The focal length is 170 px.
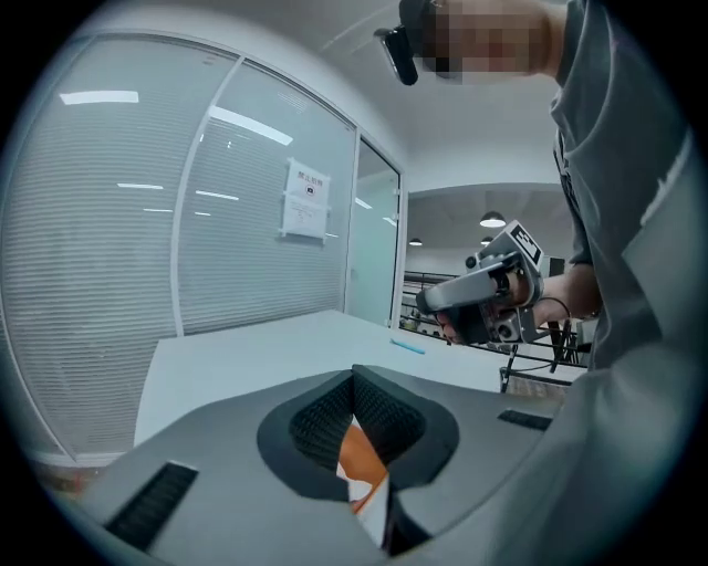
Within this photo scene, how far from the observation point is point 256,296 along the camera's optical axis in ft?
2.655

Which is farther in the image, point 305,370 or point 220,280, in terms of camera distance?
point 220,280

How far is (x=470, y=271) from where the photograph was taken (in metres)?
0.211

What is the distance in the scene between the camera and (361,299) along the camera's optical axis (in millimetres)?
1602

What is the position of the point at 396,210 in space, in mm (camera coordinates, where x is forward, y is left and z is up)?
(1963, -537, 901)

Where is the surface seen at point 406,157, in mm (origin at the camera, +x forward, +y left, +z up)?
(1874, -707, 1674)

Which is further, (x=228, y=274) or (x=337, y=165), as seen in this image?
(x=337, y=165)

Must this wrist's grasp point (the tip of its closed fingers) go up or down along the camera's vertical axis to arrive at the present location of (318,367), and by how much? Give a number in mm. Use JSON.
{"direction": "down", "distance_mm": 220}

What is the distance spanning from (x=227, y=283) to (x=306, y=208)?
62.7 centimetres

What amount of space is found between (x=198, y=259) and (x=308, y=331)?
23.94 inches

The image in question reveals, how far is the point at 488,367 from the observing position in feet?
1.500

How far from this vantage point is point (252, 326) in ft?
2.403

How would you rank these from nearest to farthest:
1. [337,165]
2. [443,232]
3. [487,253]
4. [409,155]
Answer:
[487,253] → [337,165] → [409,155] → [443,232]

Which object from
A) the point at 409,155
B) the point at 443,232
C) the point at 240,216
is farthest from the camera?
the point at 443,232

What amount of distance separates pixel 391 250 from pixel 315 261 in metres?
1.135

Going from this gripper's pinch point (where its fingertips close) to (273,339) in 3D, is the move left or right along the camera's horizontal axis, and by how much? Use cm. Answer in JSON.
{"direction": "left", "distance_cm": 34.1}

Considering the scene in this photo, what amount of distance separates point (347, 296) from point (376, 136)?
1.648m

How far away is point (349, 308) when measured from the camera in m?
1.450

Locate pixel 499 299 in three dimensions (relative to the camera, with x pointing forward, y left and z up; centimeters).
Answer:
(16.7, -18.0, -2.1)

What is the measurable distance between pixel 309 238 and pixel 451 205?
16.376ft

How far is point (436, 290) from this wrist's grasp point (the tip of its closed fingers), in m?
0.097

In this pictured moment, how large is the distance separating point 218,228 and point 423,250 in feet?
20.459

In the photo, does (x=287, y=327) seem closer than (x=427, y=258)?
Yes

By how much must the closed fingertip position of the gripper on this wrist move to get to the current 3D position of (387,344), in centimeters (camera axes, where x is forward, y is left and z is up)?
(56.3, -13.6, -21.0)

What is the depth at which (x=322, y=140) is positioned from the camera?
0.968 metres

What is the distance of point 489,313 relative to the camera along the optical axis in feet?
0.584

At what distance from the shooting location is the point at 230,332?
0.641 metres
